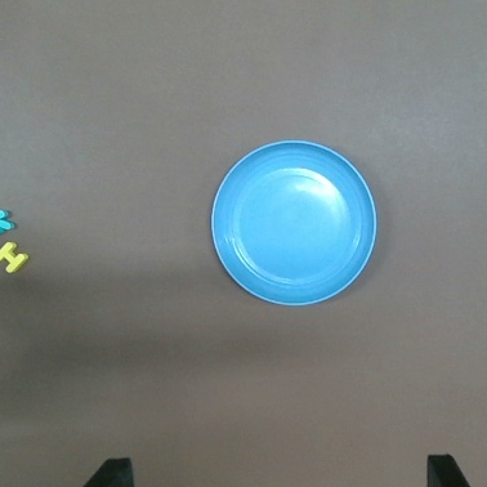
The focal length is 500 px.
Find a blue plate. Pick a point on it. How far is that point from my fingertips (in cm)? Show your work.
Where the fingertips would meet: at (281, 463), depth ≈ 16.4 cm
Blue plate: at (293, 220), depth ≈ 61.4 cm
Forward = object depth - fingertip depth = 61.4 - 16.4 = 45.0 cm
Right of the fingertips ≈ -1.6 cm
Down from the fingertips ≈ -13.4 cm
Straight-line distance = sqrt(forward^2 + right^2 + down^2) = sqrt(45.0^2 + (-1.6)^2 + (-13.4)^2) = 47.0 cm
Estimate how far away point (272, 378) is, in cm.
65.6
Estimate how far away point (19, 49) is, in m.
0.588
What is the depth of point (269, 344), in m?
0.648
